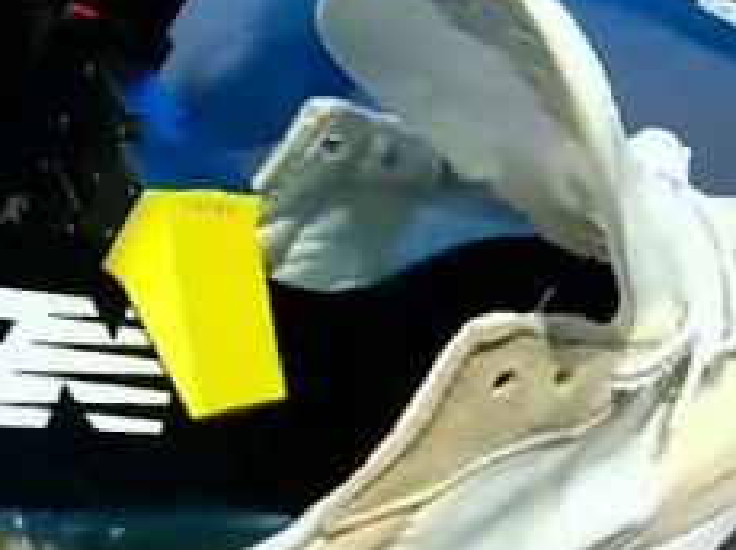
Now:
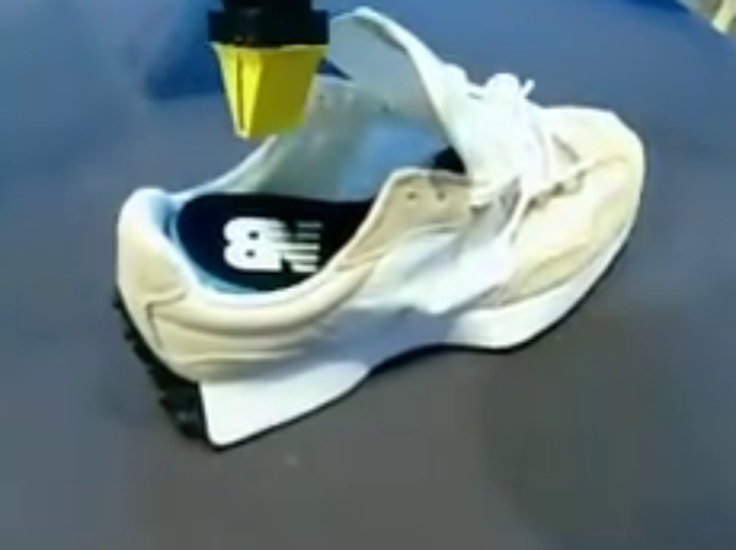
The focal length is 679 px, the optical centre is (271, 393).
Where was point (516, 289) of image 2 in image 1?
[662, 527]
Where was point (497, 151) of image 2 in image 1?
[671, 278]
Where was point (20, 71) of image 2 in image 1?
out of view
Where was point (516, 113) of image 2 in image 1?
[684, 204]
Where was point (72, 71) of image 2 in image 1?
hidden
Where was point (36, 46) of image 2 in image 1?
hidden
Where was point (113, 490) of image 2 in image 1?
out of view
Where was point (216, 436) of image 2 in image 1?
out of view
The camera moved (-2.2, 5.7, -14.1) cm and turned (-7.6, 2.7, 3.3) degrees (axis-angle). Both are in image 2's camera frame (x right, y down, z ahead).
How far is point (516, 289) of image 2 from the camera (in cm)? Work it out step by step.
Match in image 1: (662, 527)
Lens distortion: too large to triangulate
Depth by eye ≈ 29.9 cm
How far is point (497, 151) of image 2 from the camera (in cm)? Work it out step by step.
Match in image 1: (671, 278)
Lens distortion: too large to triangulate
Depth by eye ≈ 26.1 cm
